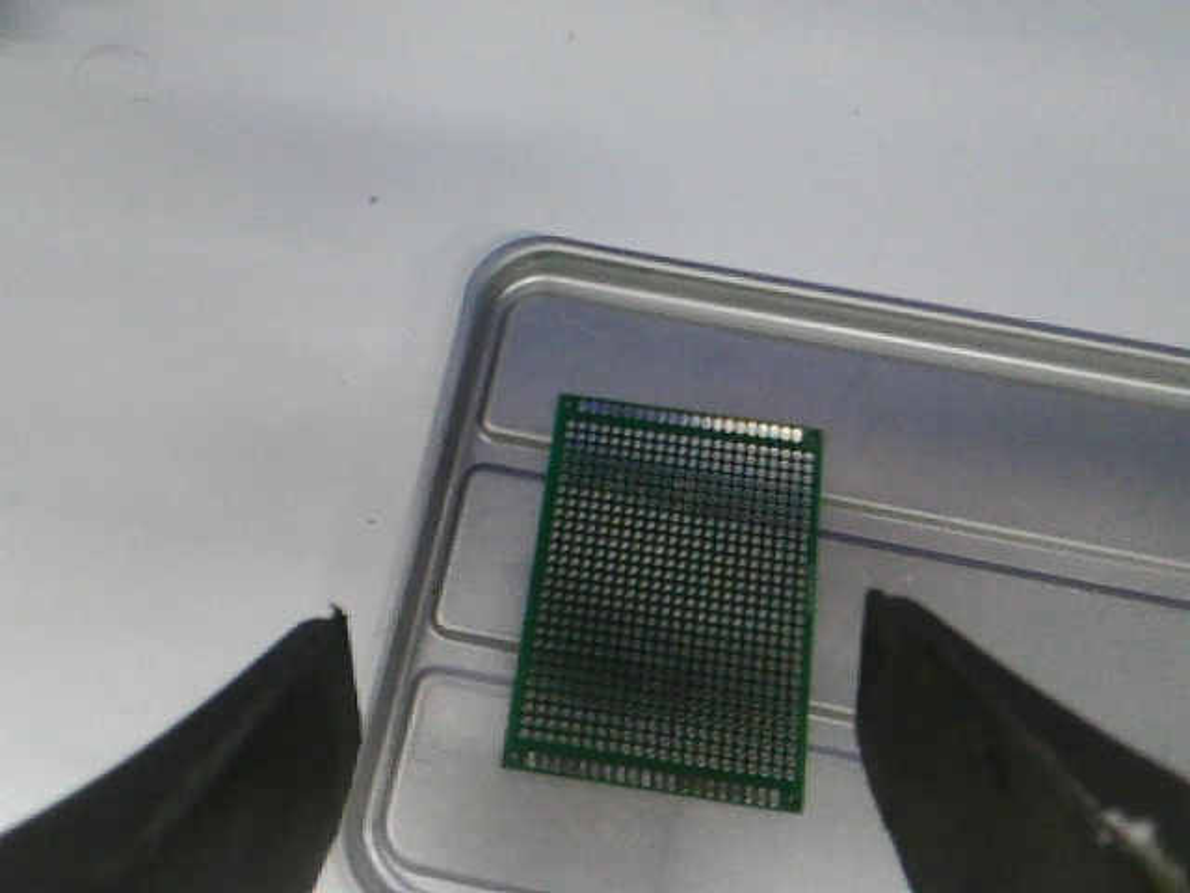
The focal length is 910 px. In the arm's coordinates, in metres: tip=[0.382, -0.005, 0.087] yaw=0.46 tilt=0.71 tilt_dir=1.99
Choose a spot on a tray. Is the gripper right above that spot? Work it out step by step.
Tray: pixel (1010, 456)
Where the gripper would land: (600, 708)
Offset right in the image ≈ 0.092 m
Offset up in the image ≈ 0.053 m
Image right, in the arm's axes = (cos(yaw), sin(yaw)) = (cos(0.46), sin(0.46)) = (0.896, 0.444)
Image up, in the arm's axes = (-sin(yaw), cos(yaw)) = (-0.444, 0.896)
Move = offset right × image right + offset up × image up = 0.092 × (0.896, 0.444) + 0.053 × (-0.444, 0.896) = (0.059, 0.088) m
Target = tip + move = (0.382, -0.005) + (0.059, 0.088) = (0.441, 0.083) m
Distance to move = √(0.059² + 0.088²) = 0.106 m
Lined up (within 0.02 m)? 0.106 ≥ 0.02, so no
